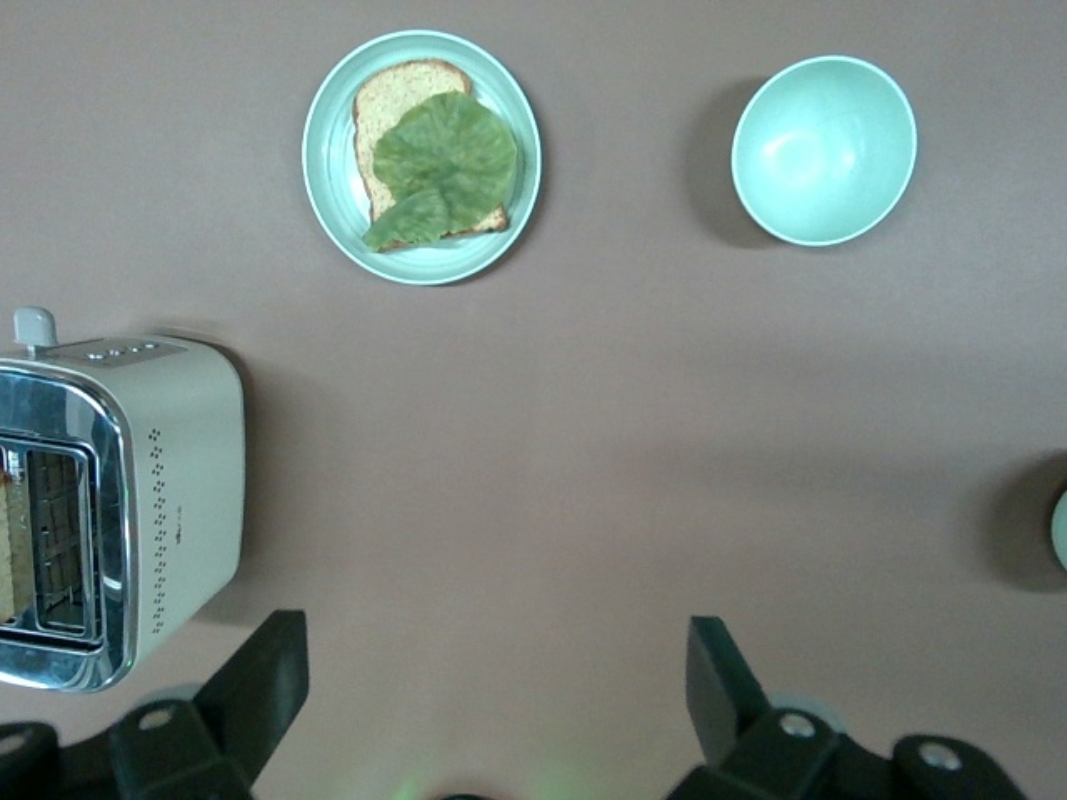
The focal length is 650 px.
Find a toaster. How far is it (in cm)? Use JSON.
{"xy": [120, 429], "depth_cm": 43.8}
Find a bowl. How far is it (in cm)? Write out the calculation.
Location: (824, 137)
Endpoints: (824, 55), (824, 245)
Size in the image = 245 - 55 = 190 px
Physical size: about 13.7 cm
Distance = focal length * physical size / size in the image = 650 * 13.7 / 190 = 46.9 cm
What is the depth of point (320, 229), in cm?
57.1
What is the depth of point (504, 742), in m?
0.676
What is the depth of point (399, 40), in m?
0.515
